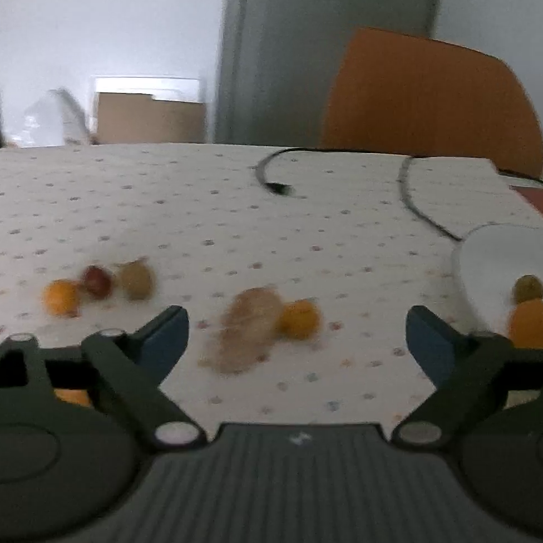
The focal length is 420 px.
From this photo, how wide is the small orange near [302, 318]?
I'd put it at 2.6 cm.

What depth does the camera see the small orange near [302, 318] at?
Maybe 26.1 cm.

